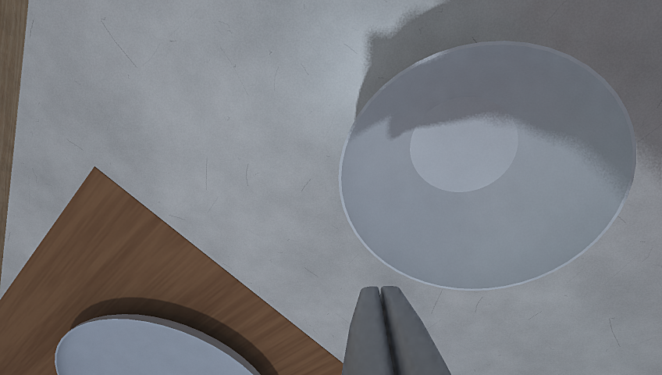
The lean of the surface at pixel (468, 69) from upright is 38 degrees.
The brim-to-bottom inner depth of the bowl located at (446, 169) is 4.6 cm.
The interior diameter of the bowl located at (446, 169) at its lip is 12.5 cm.
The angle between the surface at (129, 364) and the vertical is 90 degrees.
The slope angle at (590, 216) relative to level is 59 degrees.
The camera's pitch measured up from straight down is 31 degrees.
